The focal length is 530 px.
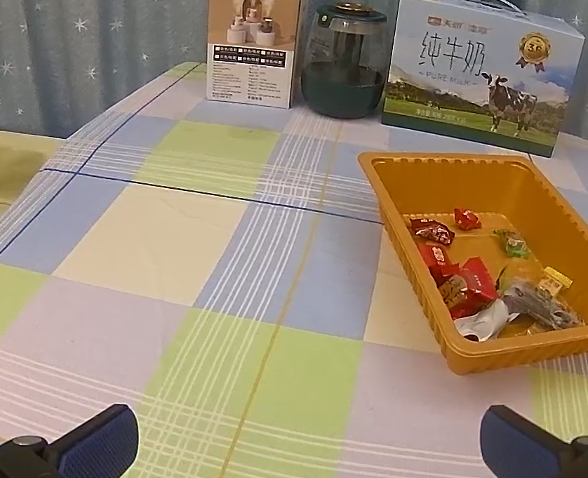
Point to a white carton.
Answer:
(258,42)

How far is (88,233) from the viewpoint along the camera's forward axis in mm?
514

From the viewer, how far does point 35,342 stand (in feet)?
1.286

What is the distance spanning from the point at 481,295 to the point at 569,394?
0.116 metres

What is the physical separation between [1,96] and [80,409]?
3.604ft

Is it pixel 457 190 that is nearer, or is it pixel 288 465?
pixel 288 465

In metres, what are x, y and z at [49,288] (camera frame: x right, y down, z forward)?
(-0.226, 0.042, 0.446)

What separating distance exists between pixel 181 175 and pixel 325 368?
319mm

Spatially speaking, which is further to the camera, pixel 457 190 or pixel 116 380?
pixel 457 190

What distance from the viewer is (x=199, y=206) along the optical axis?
563 mm

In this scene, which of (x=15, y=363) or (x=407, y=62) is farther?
(x=407, y=62)

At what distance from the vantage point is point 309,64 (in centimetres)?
74.5

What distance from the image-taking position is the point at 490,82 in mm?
700

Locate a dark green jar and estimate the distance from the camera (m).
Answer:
(344, 59), 0.731 m

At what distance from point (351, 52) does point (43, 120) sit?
0.862 metres

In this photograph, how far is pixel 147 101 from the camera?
787 millimetres

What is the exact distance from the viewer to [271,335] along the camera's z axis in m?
0.423

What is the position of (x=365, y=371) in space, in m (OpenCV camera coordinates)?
(0.055, 0.103, 0.397)

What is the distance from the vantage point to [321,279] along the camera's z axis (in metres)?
0.483

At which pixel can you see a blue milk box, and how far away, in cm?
(484, 74), 69.6 cm
